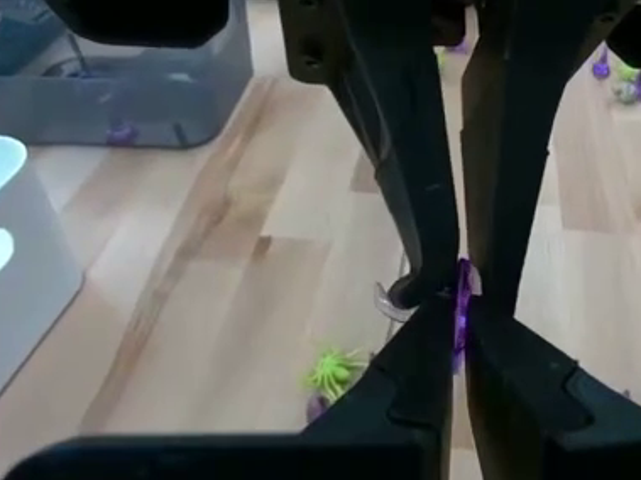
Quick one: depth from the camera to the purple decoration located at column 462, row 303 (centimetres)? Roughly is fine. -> 10
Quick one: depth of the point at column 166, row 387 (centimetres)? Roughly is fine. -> 27
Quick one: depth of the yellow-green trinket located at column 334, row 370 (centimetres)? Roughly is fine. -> 26
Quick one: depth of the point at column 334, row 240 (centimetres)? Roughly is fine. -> 32
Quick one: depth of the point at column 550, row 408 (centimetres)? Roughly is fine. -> 6
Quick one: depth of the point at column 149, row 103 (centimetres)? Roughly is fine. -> 37
